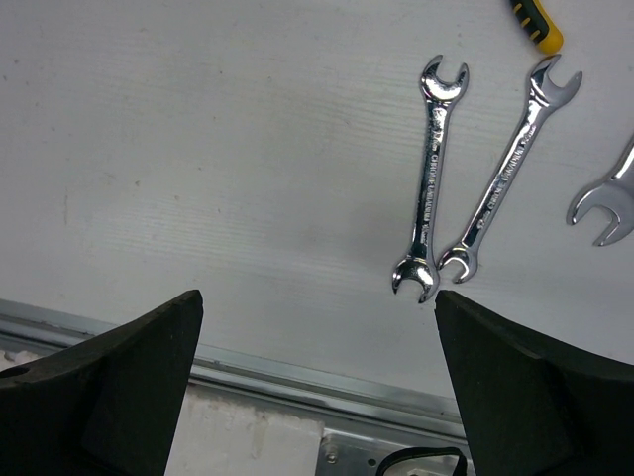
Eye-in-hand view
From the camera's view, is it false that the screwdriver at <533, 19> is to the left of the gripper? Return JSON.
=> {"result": "yes"}
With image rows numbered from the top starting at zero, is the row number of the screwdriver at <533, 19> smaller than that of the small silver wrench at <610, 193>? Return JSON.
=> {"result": "yes"}
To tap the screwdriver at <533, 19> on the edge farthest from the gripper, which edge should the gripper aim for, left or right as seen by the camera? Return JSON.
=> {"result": "right"}
